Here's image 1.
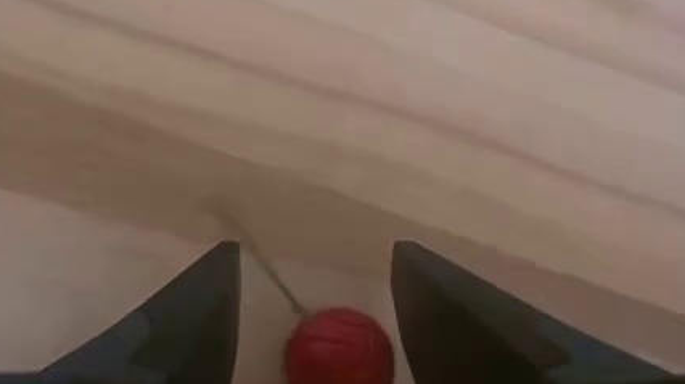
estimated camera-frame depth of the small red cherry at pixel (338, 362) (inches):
4.2
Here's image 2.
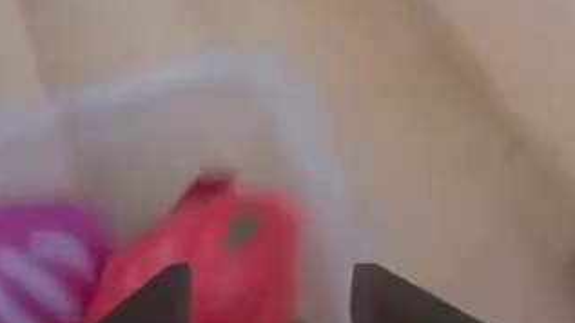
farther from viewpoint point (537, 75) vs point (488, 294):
point (537, 75)
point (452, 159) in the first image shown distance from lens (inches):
5.5
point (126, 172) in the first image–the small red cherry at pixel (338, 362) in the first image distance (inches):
2.5
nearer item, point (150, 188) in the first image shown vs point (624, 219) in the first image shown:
point (150, 188) in the first image shown
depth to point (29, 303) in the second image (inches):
5.6
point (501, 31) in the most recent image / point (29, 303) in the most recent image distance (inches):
6.7
